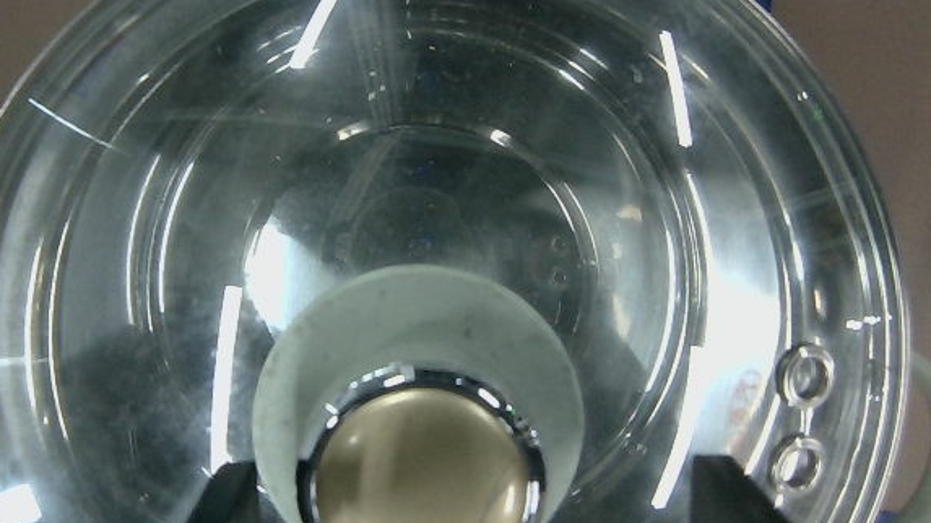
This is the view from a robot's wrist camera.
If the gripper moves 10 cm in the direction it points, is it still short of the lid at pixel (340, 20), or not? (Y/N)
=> N
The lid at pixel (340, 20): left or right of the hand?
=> The answer is left.
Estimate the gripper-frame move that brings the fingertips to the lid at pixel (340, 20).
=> It's 3.2 cm left, 10.4 cm up and 4.8 cm forward.
